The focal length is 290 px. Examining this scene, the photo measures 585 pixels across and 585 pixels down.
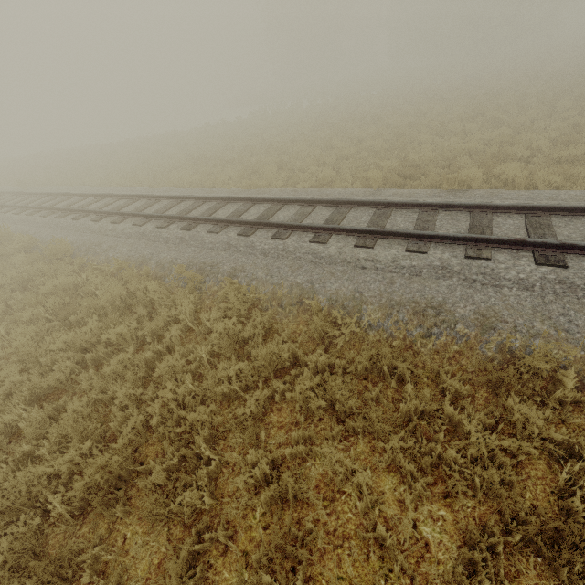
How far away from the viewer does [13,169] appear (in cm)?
2644

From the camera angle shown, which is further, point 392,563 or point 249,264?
point 249,264

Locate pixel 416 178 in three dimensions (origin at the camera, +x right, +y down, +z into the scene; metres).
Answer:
(4.38, -4.03, 10.35)

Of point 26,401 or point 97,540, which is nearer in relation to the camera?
point 97,540

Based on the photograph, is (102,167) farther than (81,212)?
Yes

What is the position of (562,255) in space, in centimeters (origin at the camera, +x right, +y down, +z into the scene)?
(469, -64, 508)

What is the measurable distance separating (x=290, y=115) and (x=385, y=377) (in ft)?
89.8

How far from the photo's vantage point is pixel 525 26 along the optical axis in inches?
1337

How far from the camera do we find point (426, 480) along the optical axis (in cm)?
333

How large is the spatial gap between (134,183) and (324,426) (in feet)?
50.8

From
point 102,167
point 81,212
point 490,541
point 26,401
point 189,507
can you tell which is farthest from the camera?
point 102,167

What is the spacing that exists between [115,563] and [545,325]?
20.9 ft

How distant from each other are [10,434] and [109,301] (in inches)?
118

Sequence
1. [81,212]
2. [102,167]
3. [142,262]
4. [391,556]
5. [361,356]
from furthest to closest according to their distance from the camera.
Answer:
[102,167]
[81,212]
[142,262]
[361,356]
[391,556]

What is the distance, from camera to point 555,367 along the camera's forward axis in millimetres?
3836

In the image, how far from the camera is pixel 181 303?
6.26 metres

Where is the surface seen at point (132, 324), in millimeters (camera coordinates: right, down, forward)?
(-3522, 692, 6422)

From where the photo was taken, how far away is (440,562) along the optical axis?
293 cm

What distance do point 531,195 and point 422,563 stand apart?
27.1ft

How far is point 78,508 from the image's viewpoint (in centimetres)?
376

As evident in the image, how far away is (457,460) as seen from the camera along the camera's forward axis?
3439 mm

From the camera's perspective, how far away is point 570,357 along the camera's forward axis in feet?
13.0
